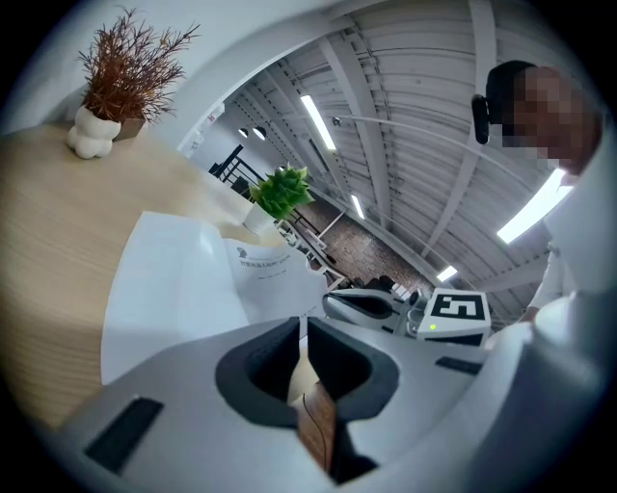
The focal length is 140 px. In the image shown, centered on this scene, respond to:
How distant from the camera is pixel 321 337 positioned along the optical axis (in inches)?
3.27

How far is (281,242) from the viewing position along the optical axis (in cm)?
74.3

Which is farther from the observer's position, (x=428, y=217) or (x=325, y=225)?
(x=325, y=225)

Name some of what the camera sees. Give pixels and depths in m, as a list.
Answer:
- book (183,290): 0.138 m

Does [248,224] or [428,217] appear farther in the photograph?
[428,217]

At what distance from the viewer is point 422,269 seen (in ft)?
11.652

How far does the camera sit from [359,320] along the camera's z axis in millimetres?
155

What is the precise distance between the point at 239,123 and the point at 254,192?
5297 mm

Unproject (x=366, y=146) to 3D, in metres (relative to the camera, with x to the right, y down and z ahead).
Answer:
(1.032, -1.680, 2.086)

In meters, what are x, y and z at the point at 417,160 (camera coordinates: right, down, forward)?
(1.818, -1.392, 1.820)

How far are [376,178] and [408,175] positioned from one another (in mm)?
624

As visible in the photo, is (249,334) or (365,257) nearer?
(249,334)

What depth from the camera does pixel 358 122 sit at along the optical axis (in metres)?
1.749

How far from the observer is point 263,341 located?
67 mm

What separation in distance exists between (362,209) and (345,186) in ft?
3.133

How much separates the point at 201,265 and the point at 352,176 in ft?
14.560

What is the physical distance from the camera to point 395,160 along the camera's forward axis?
7.251ft

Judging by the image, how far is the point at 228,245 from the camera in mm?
297
